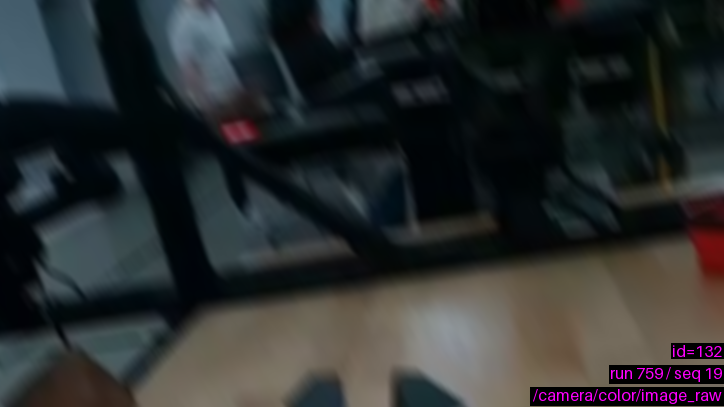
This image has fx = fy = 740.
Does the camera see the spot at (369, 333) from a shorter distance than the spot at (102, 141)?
yep
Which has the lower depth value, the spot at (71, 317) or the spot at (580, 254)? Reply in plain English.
Looks like the spot at (580, 254).
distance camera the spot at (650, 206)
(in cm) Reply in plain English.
Roughly 77.5 centimeters.
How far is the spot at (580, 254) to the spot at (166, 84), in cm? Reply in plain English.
It comes to 45.1 centimeters.
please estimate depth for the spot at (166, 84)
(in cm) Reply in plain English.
76.7 centimeters.
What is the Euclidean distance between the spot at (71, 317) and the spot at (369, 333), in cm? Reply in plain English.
It comes to 40.6 centimeters.
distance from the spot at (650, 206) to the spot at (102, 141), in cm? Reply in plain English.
Just about 58.0 centimeters.
